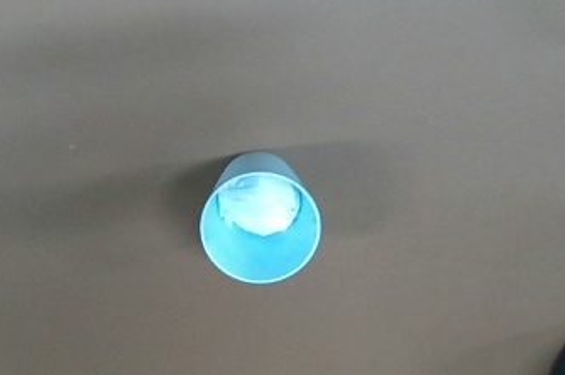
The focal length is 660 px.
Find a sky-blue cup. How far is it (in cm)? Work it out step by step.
Location: (252, 259)
Opposite edges: (216, 265), (300, 181)
Apparent size = √((300 - 216)² + (265 - 181)²) = 119 px
Actual size ≈ 8.3 cm
Depth = focal length × actual size / apparent size = 660 × 8.3 / 119 = 46.0 cm
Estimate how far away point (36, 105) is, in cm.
47.2
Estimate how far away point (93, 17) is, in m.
0.455
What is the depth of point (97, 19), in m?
0.455
